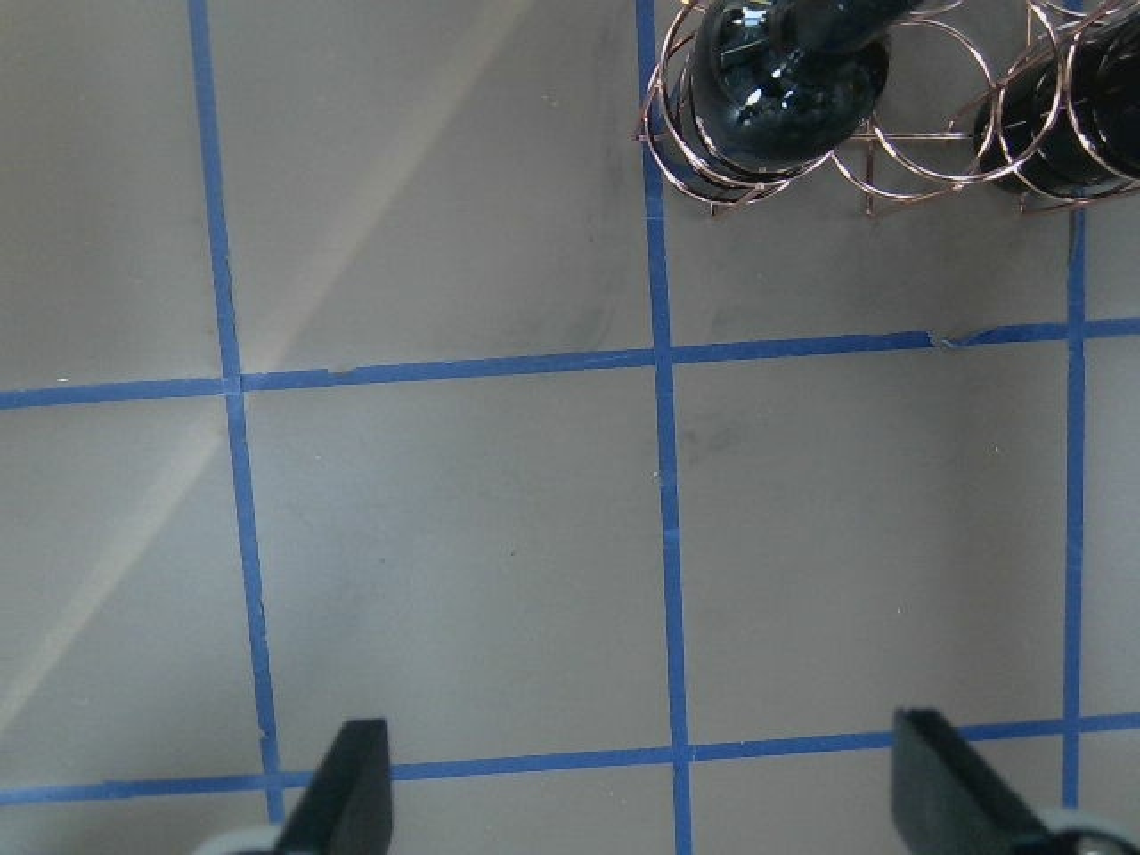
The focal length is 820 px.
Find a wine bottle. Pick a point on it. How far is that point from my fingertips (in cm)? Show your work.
Where the fingertips would meet: pixel (636, 731), depth ~ 16.0 cm
Wine bottle: pixel (789, 72), depth ~ 27.9 cm
Forward = object depth - fingertip depth = 27.9 - 16.0 = 11.9 cm
Right of the fingertips ~ 6.0 cm
Down from the fingertips ~ -17.9 cm
Straight-line distance = sqrt(forward**2 + right**2 + down**2) = sqrt(11.9**2 + 6.0**2 + (-17.9)**2) = 22.3 cm
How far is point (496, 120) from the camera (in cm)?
45.2
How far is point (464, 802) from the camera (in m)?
0.496
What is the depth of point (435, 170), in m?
0.454
